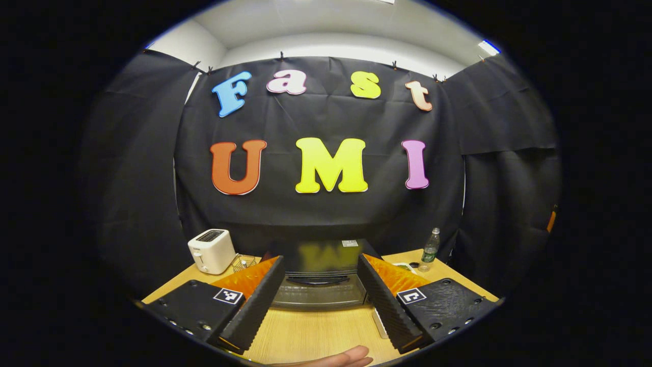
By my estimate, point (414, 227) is 74.1 centimetres from the camera.
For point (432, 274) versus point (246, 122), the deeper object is point (246, 122).
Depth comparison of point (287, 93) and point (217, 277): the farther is point (287, 93).
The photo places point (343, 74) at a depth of 74.0 centimetres.
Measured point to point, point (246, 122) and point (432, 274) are 112.4 centimetres apart.
